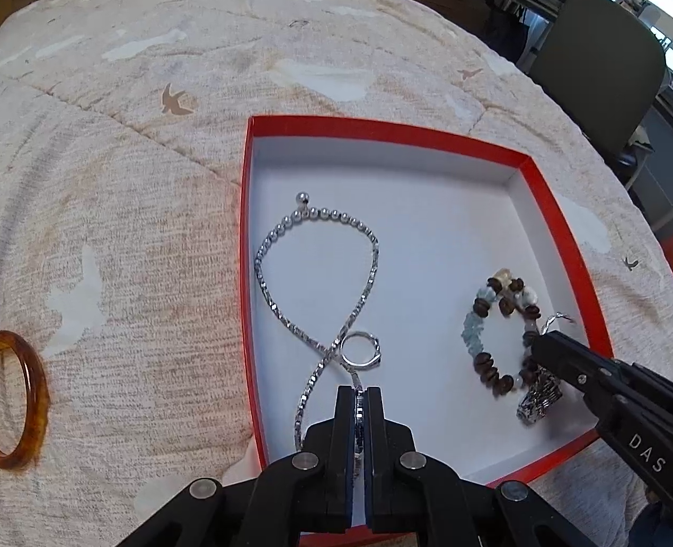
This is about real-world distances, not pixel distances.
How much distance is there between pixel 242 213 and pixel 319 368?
78 mm

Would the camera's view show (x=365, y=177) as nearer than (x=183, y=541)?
No

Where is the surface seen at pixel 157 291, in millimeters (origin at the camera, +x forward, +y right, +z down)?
(143, -88, 7)

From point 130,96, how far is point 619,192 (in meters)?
0.561

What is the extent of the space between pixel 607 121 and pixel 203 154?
102.5cm

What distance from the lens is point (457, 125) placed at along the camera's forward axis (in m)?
0.271

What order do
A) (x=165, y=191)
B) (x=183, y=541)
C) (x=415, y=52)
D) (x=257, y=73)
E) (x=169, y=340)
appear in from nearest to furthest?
1. (x=183, y=541)
2. (x=169, y=340)
3. (x=165, y=191)
4. (x=257, y=73)
5. (x=415, y=52)

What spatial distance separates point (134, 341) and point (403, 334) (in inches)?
5.24

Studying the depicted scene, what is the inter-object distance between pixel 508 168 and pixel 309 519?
255mm

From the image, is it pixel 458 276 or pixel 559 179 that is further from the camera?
pixel 559 179

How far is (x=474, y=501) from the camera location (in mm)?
58

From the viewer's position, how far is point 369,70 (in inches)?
11.47

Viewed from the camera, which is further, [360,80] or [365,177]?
[360,80]

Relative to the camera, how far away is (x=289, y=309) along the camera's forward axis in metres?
0.158

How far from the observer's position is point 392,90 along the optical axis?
0.275m

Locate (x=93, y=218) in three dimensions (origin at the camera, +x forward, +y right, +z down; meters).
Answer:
(0.153, -0.144, -0.037)

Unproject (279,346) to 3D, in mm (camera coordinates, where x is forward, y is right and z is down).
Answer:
(148, -27, 34)

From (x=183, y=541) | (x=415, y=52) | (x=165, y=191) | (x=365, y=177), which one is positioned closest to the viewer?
(x=183, y=541)

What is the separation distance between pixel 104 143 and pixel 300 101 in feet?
0.508

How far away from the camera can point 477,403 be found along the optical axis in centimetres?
15.3

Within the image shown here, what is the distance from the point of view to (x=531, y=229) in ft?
0.707

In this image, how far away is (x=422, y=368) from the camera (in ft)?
0.513

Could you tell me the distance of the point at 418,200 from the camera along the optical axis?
0.684 ft
